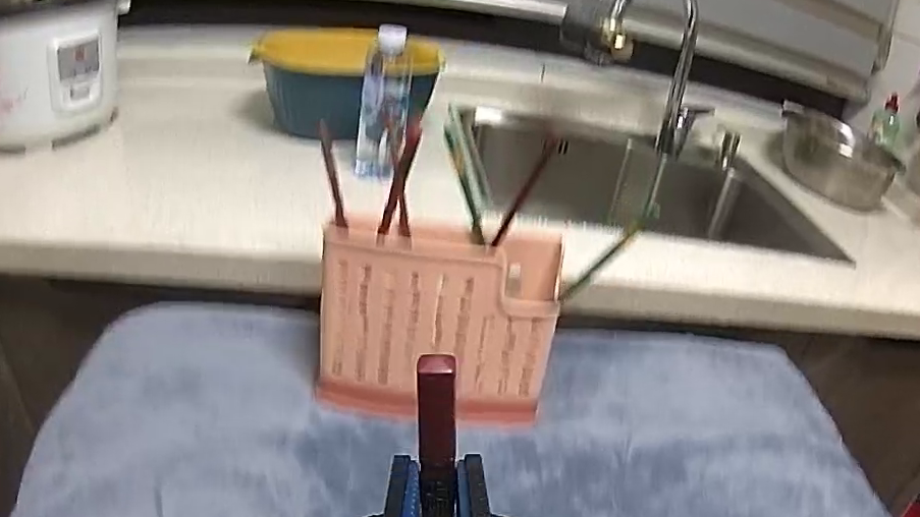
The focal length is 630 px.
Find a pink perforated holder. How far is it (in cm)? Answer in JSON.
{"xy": [397, 298], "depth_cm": 46.6}
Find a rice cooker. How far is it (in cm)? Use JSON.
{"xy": [36, 41], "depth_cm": 62.8}
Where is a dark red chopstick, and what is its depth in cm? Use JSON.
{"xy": [499, 239], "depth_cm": 48.7}
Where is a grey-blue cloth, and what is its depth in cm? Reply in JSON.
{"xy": [687, 473], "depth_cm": 46.8}
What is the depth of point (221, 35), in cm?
104.6
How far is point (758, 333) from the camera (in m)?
0.69
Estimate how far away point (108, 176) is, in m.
0.69
